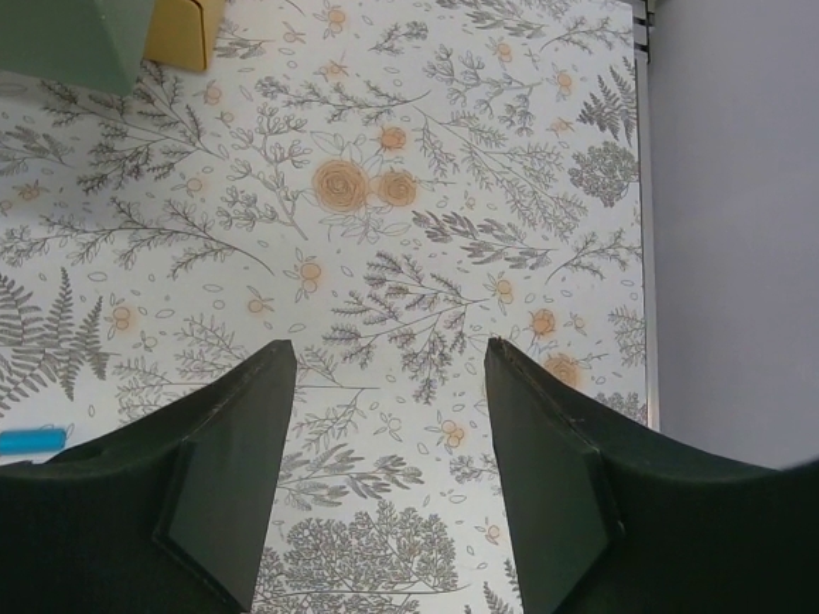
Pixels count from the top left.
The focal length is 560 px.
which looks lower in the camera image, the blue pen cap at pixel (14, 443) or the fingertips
In the camera image, the blue pen cap at pixel (14, 443) appears lower than the fingertips.
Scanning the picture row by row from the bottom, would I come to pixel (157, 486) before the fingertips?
Yes.
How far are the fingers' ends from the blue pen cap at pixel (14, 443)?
Estimated at 25.4 centimetres.
